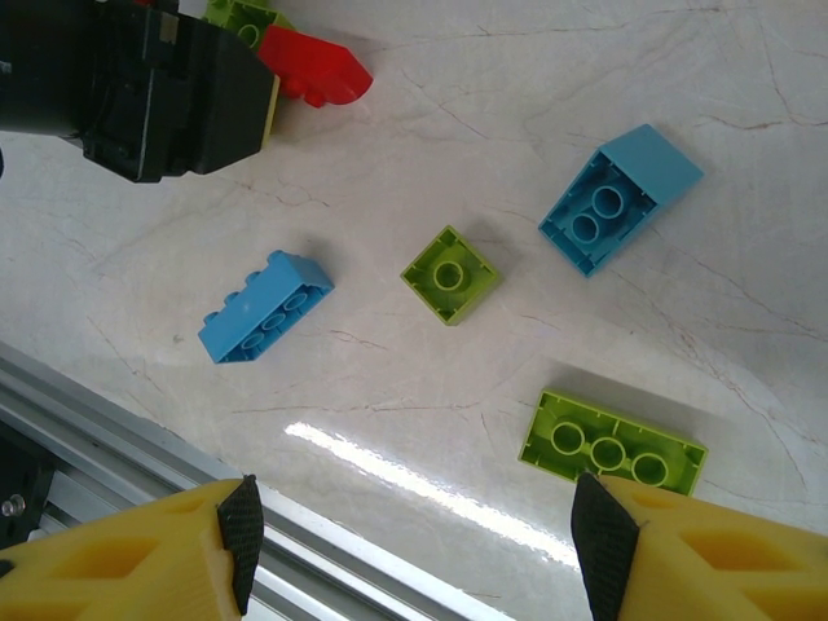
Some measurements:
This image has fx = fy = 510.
Q: Filling the blank in 'the chunky red plastic block at (317, 70) is to the ___ of the blue lego at (637, 174)', which word makes it false, left or right?
A: Right.
Q: If the image is given a quarter turn clockwise, would the blue lego at (637, 174) end up below or above the small green lego at (453, 277)?
A: Below.
Q: If you swept your eyes down from the top edge of the picture, which of the small green lego at (453, 277) or the blue lego at (637, 174) would you come to first?
A: The blue lego.
Q: Using the usual image convention with the origin at the top-left corner, which has a smaller row index: the blue lego at (637, 174) or the chunky red plastic block at (317, 70)?
A: The chunky red plastic block.
Q: If the image were mirrored left-to-right, which side would the chunky red plastic block at (317, 70) be on relative to the small green lego at (453, 277), left or right?
A: Right.
